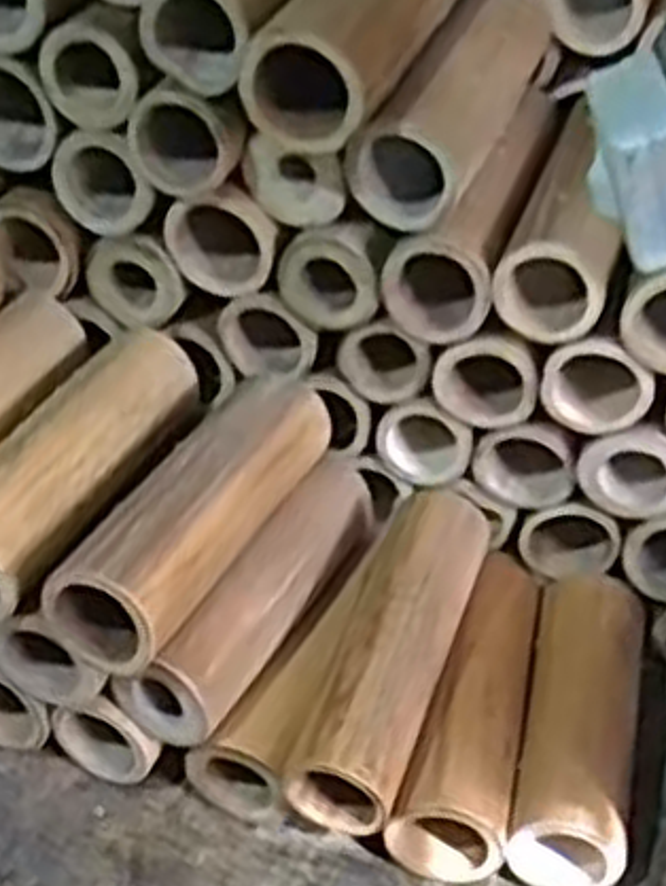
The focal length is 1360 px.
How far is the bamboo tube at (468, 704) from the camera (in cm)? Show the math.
Edge pixels: (535, 578), (425, 879)
Real span: about 16.1 cm
Apparent span = sqrt((535 - 425)^2 + (879 - 578)^2) = 320 px
Depth = focal length * real span / apparent span = 1360 * 16.1 / 320 = 68.4 cm
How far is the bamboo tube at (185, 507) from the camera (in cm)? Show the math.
Edge pixels: (319, 395), (71, 648)
Real span: about 16.5 cm
Apparent span = sqrt((319 - 71)^2 + (648 - 395)^2) = 354 px
Depth = focal length * real span / apparent span = 1360 * 16.5 / 354 = 63.4 cm
